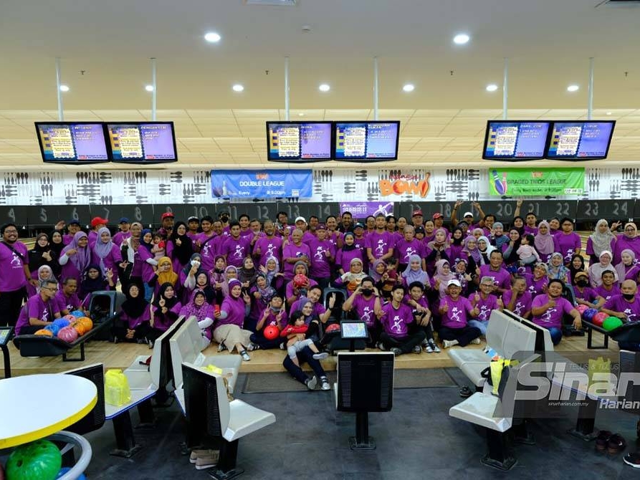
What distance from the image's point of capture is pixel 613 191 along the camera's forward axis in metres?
14.6

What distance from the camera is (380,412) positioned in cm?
346

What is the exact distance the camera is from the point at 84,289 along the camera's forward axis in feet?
18.3

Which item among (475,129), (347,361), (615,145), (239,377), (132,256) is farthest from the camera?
(615,145)

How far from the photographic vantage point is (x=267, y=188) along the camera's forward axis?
13.2 meters

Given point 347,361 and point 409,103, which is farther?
point 409,103

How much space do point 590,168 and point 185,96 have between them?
13.4 meters

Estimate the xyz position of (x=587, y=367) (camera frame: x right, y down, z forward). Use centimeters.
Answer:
(242, 115, 404)

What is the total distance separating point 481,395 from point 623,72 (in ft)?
14.8

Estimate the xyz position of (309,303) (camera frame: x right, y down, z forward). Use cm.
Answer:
(-11, 67, 468)

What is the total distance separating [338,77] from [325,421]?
3963 millimetres

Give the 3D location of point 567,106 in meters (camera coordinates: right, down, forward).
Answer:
(3.93, -2.12, 7.06)

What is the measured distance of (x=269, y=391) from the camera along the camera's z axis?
4217 millimetres

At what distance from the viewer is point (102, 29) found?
158 inches

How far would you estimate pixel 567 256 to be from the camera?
6325mm

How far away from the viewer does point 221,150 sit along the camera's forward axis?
11.5 m

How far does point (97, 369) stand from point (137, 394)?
0.53 meters

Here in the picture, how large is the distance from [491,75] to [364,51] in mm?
1867

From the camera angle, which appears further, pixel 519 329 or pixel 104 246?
pixel 104 246

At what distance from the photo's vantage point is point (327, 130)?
536 cm

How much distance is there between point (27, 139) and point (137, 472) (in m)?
9.23

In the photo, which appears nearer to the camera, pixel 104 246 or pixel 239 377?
pixel 239 377

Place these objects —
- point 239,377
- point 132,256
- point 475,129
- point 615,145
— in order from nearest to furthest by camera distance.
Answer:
point 239,377
point 132,256
point 475,129
point 615,145
